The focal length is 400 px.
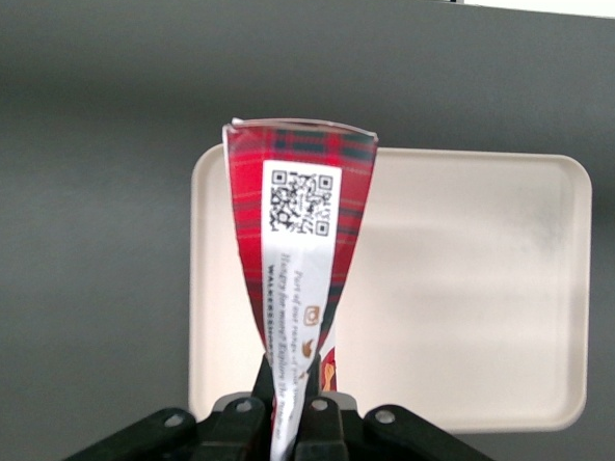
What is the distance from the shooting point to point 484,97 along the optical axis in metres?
0.389

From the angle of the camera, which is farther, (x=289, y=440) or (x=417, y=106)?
(x=417, y=106)

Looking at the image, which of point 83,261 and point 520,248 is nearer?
point 83,261

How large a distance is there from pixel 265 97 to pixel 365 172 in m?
0.297

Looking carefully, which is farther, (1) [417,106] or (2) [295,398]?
(1) [417,106]

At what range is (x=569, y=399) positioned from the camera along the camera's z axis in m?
0.386

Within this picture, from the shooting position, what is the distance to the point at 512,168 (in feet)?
1.275

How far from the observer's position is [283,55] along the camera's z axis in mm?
379

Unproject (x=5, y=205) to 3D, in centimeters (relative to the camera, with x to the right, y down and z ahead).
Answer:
(-26.5, -2.2, 36.0)

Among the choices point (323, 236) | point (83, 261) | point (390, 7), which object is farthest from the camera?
point (390, 7)

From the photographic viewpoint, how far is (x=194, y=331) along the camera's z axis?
366 millimetres

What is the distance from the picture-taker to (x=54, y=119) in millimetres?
364

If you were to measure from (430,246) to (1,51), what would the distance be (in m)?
0.422

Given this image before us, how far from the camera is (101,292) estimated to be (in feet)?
1.189

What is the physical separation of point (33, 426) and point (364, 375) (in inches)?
11.71

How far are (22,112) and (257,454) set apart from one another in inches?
15.24

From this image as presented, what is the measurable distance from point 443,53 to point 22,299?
0.448m

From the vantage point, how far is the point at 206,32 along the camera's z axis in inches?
14.78

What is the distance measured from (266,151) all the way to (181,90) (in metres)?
0.310

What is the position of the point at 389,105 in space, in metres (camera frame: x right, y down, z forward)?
(0.078, -0.119, 0.383)

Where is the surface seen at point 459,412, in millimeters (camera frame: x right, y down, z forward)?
(147, 176, 380)

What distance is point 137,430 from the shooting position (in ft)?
0.343

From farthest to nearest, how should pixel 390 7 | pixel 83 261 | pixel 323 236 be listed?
pixel 390 7 > pixel 83 261 > pixel 323 236
